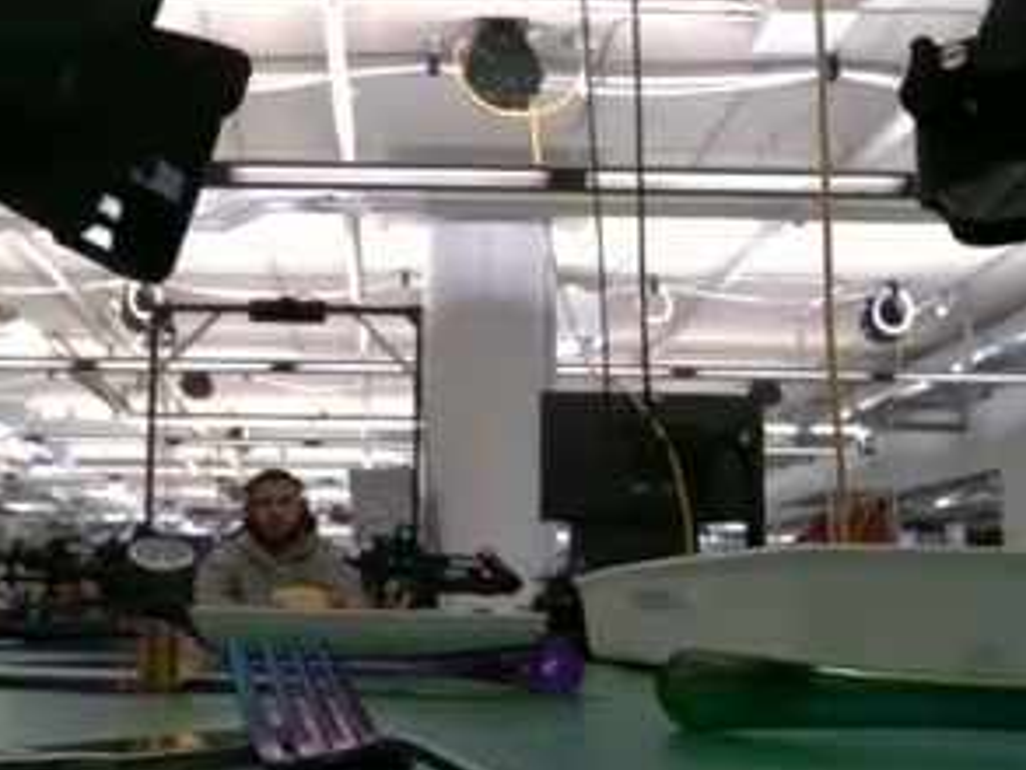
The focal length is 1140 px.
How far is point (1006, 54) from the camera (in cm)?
21.6
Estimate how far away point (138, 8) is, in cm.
20.0
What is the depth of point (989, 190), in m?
0.247
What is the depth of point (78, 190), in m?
0.262
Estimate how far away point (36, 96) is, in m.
0.261
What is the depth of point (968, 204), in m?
0.255
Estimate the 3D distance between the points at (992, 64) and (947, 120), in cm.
2.3
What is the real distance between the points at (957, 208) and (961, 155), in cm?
2.3
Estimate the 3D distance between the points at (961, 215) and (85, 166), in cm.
19.7
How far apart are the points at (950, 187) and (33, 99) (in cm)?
20.2
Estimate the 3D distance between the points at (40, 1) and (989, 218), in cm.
21.1
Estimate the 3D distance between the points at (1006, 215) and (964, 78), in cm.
5.2
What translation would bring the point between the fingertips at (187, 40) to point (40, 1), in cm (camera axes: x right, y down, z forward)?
-2.5, -0.4, -0.8
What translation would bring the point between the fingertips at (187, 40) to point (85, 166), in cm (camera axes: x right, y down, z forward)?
-2.8, 1.3, 3.7
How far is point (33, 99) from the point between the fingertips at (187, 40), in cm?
6.6
